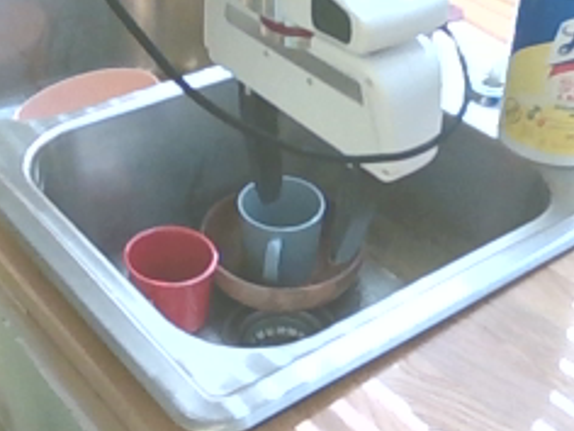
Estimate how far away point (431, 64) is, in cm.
52.2
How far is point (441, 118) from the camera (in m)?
0.538
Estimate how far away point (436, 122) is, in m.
0.538
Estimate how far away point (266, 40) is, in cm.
60.2
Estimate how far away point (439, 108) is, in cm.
53.4
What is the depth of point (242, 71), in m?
0.638
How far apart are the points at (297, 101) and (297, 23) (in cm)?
7.2
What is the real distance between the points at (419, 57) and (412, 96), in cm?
2.1
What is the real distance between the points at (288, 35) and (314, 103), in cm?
4.5
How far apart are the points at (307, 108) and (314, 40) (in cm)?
6.0
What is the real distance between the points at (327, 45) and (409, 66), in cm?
4.8
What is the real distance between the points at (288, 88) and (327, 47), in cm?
7.2
